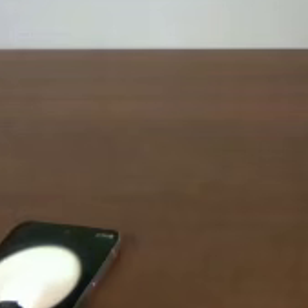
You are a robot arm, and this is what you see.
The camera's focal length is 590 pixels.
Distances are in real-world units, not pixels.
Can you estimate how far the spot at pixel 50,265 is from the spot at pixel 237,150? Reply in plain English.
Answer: Best guess: 16.1 centimetres.
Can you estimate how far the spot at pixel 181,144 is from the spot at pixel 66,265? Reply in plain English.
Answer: Best guess: 14.6 centimetres.
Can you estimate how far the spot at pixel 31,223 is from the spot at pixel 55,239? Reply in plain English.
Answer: Best guess: 2.8 centimetres.
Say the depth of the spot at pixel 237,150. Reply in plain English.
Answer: The spot at pixel 237,150 sits about 46.1 centimetres away.
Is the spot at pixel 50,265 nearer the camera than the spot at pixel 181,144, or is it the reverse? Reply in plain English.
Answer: That would be the spot at pixel 50,265.
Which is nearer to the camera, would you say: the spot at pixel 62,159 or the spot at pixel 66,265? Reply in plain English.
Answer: Pretty sure it's the spot at pixel 66,265.
